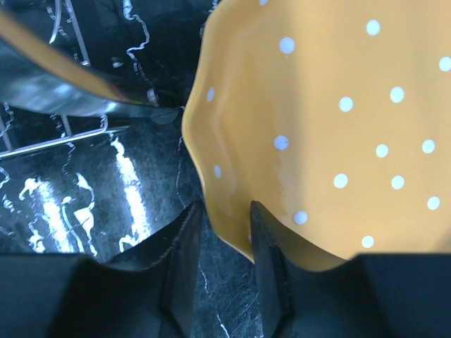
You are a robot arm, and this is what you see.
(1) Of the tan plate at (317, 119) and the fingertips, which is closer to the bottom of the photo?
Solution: the fingertips
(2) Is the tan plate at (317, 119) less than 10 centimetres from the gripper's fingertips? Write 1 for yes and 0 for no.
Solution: 1
